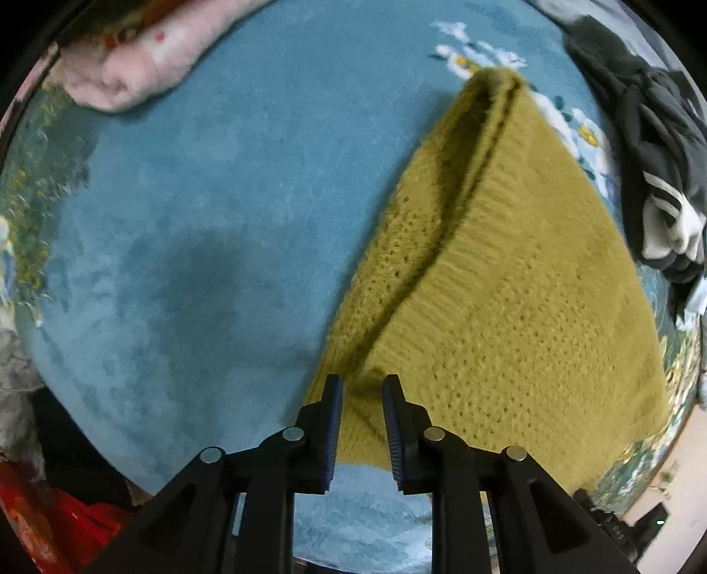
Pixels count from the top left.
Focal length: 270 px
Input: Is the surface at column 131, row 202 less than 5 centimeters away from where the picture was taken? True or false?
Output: False
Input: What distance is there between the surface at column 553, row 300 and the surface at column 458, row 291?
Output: Roughly 7 centimeters
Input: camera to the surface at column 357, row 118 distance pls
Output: Roughly 13 centimeters
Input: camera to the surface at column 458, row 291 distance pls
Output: Roughly 13 centimeters
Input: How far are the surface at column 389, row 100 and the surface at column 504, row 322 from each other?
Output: Roughly 15 centimeters
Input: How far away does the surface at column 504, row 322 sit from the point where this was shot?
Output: Roughly 13 centimeters
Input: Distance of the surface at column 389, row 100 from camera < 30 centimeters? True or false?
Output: True
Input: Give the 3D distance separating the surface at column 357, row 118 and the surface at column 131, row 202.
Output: Roughly 16 centimeters
